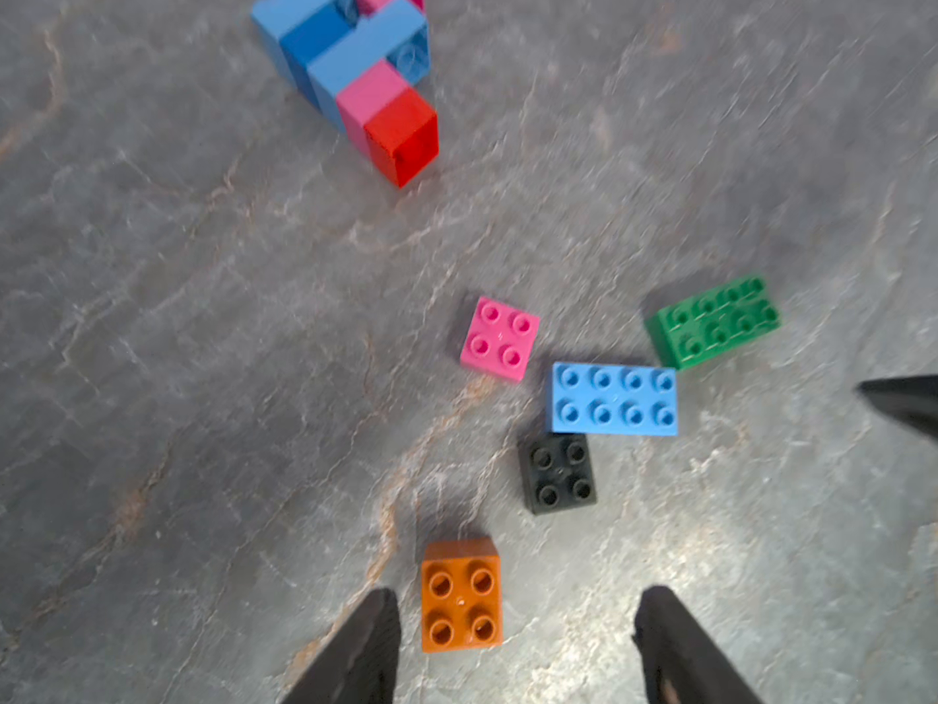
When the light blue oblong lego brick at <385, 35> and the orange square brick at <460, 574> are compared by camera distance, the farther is the light blue oblong lego brick.
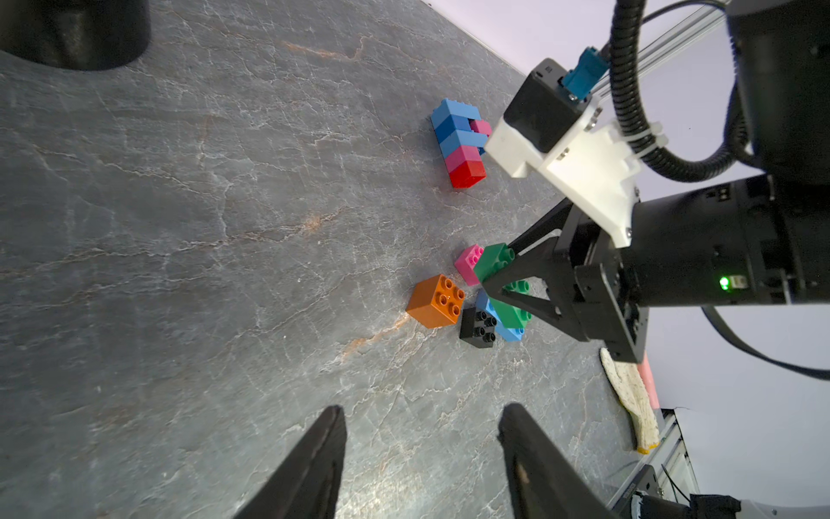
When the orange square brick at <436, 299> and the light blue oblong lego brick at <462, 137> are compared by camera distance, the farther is the light blue oblong lego brick.
